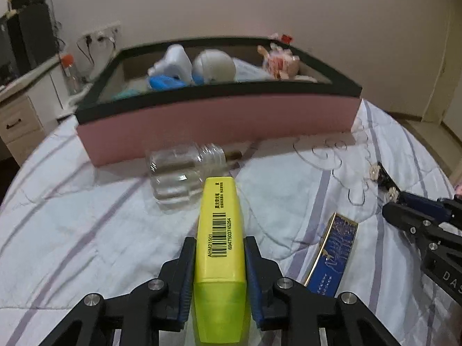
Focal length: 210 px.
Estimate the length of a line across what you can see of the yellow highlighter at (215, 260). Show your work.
Actual size ≈ 2.4 cm
Opposite edges: (195, 260), (244, 260)
Size in the image = 244 - 195 = 49 px
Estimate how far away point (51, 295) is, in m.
0.092
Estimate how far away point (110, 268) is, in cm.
11.1
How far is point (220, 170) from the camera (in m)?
0.156
